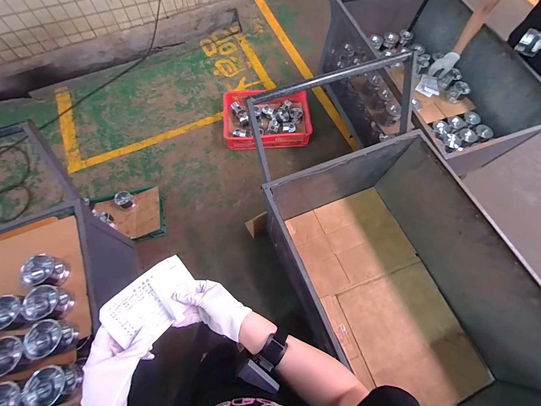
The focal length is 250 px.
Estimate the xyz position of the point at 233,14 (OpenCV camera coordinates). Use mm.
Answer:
(-341, -1752, 2315)

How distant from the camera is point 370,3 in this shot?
56.39 inches

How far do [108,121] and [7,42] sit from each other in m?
0.959

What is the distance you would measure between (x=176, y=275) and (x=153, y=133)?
5.637ft

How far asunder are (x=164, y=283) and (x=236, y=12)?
264.0 centimetres

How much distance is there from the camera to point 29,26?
1897 mm

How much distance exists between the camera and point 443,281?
121.4 centimetres

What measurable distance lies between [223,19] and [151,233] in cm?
209.0

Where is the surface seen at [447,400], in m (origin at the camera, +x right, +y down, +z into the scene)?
(0.728, 0.807, 1.023)

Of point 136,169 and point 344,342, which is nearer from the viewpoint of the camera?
point 344,342

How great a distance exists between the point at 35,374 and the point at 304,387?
0.684 metres

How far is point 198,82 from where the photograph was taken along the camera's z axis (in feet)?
6.689

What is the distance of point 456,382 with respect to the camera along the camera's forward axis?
107.4cm

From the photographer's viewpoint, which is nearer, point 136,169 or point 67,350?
point 67,350

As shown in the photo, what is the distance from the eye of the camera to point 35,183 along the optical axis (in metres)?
1.641

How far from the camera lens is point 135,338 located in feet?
1.277

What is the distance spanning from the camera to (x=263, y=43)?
214.1 centimetres

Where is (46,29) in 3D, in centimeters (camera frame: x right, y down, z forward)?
(-173.8, -134.8, 193.4)

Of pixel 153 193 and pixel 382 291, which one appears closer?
pixel 382 291

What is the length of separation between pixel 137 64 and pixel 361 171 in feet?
7.002

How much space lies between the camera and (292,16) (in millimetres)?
2182

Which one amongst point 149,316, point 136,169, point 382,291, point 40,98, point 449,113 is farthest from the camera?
point 40,98

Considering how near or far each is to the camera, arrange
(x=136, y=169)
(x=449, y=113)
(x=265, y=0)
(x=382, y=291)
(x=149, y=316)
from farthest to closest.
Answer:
(x=265, y=0)
(x=136, y=169)
(x=449, y=113)
(x=382, y=291)
(x=149, y=316)
